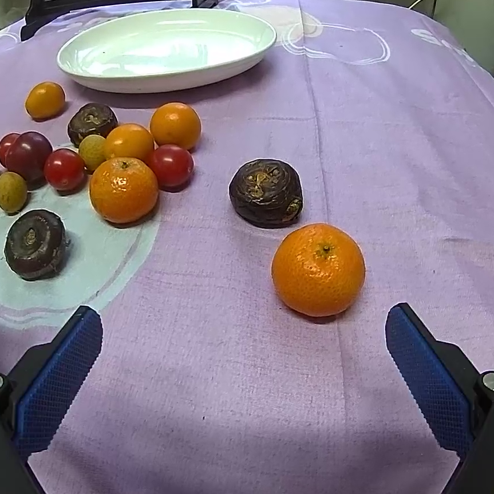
(1) Does the white plate at (165, 49) come after or before the image centre in a left-to-right scan?
A. after B. before
Solution: B
(2) If this image were displayed normally, would the part of the white plate at (165, 49) show up on the left or right half?
A. right B. left
Solution: B
